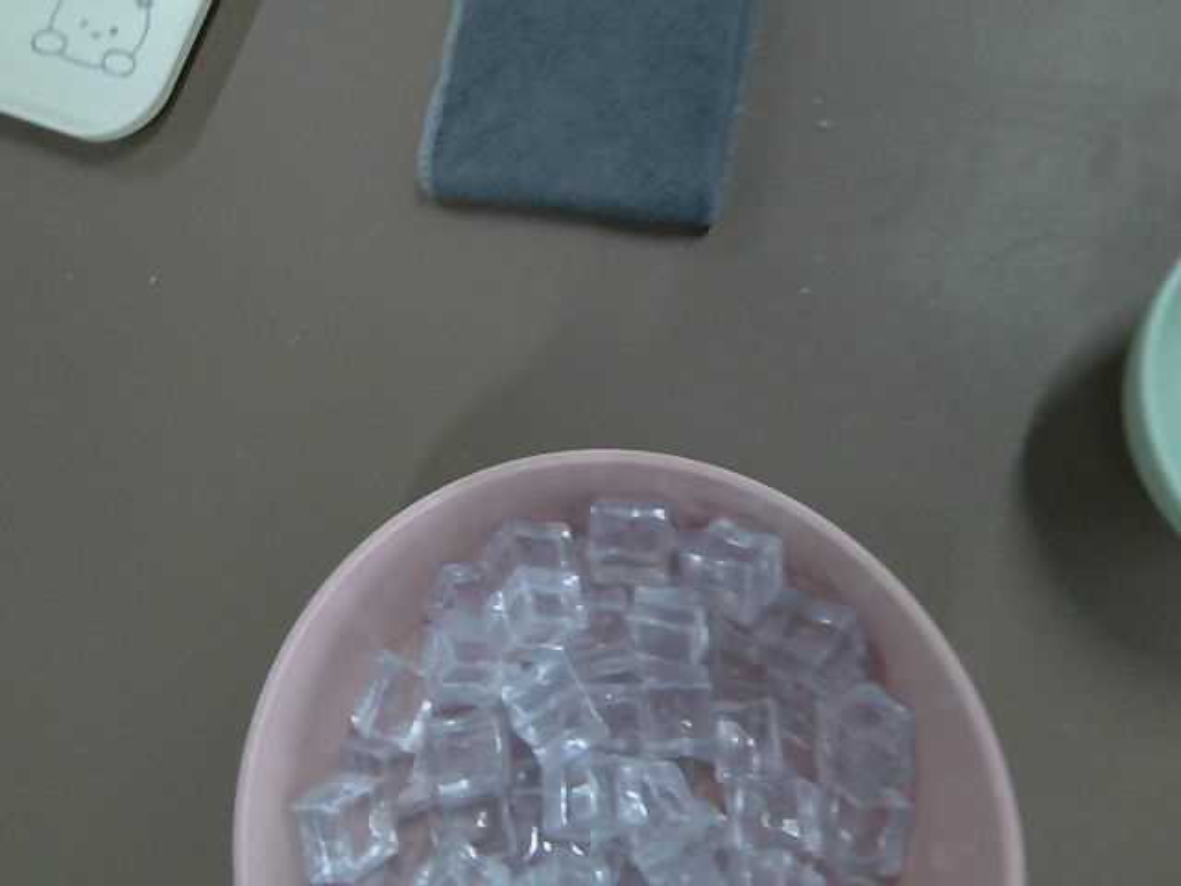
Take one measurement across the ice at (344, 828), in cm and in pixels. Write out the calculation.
True size ≈ 2.8 cm
Edge pixels: (302, 836), (394, 819)
Size in the image = √((394 − 302)² + (836 − 819)²) = 94 px
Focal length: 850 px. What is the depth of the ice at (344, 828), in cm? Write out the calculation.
Distance from the camera = focal length × true size / size in the image = 850 × 2.8 / 94 = 25.3 cm
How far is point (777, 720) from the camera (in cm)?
25.1
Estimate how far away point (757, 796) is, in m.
0.250
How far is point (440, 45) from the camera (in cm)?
36.9
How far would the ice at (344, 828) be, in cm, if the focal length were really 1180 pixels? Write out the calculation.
Distance from the camera = focal length × true size / size in the image = 1180 × 2.8 / 94 = 35.1 cm
